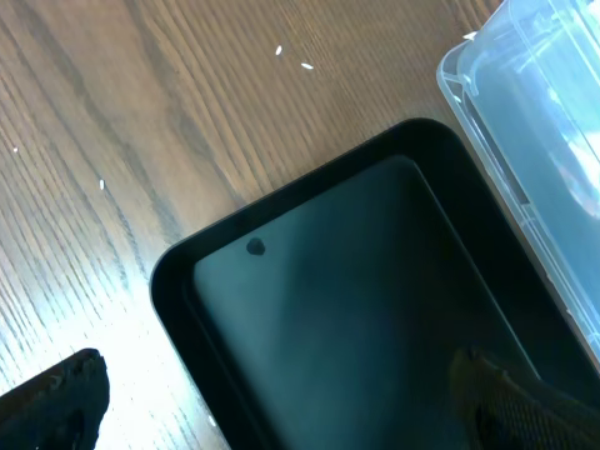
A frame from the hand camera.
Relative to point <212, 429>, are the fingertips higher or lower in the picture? Higher.
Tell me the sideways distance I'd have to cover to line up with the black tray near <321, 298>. 2.8 centimeters right.
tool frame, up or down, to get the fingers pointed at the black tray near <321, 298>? Down.
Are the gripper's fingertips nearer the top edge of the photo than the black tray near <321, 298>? No.
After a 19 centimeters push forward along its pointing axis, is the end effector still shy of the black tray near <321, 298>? No.
